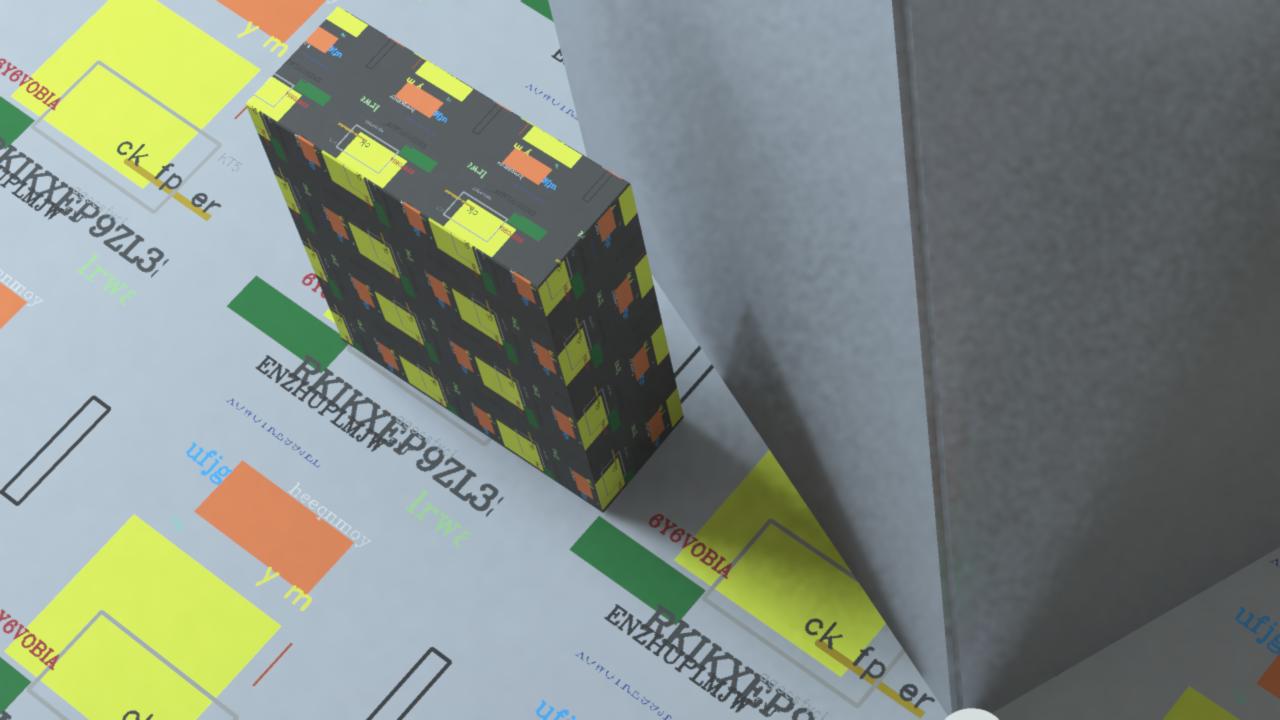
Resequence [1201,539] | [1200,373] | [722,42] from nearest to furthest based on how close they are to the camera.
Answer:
1. [722,42]
2. [1200,373]
3. [1201,539]

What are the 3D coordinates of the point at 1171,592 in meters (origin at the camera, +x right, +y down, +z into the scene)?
(0.249, 0.109, 1.457)

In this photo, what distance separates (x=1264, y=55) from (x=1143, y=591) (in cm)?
40.2

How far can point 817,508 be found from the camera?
150.2cm

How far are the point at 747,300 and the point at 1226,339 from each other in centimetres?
23.5

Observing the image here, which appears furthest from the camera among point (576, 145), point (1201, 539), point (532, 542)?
point (576, 145)

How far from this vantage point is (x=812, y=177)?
1.172m

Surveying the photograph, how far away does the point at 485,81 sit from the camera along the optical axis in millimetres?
1671

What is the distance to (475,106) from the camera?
1396 mm

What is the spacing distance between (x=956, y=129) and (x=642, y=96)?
378 millimetres

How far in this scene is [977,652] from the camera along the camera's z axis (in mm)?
1392

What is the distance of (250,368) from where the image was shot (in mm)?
1600

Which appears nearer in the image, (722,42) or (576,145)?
(722,42)

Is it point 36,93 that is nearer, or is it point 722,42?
point 722,42

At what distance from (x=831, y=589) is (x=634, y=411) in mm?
128

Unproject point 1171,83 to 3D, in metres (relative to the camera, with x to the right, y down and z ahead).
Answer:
(0.184, -0.096, 1.079)

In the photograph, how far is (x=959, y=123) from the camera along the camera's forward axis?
1.027m

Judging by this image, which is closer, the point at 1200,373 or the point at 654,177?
the point at 1200,373

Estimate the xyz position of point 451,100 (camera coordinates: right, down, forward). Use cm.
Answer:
(-8.5, -11.7, 139.9)

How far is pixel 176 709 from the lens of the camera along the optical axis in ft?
4.956

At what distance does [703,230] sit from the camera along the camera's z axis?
1.416 m

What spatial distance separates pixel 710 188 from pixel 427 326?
0.198m

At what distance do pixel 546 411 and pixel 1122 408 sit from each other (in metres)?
0.314
